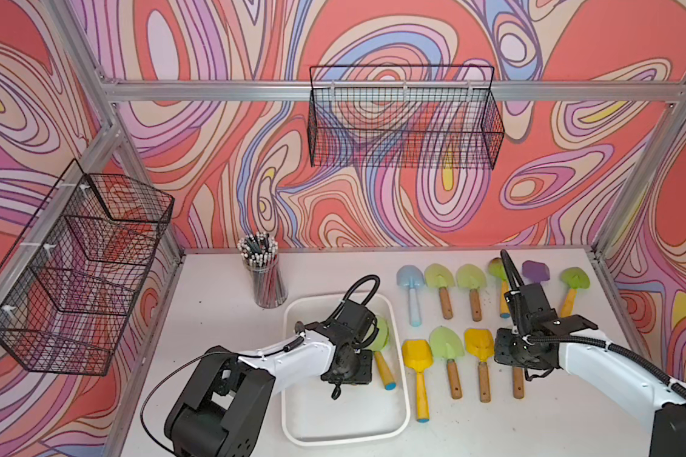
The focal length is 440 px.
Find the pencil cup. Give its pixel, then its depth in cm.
(259, 251), 97.5 cm
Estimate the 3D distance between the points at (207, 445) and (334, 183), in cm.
75.6
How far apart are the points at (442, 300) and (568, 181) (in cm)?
43.3
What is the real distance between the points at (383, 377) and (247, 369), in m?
0.457
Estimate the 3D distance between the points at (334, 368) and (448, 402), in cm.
33.8
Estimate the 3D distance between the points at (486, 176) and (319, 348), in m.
0.683
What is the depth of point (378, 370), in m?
0.974
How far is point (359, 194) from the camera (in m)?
1.139
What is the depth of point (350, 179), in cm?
110.5
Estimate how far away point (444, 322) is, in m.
1.077
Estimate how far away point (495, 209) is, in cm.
117.0
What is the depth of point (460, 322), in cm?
107.8
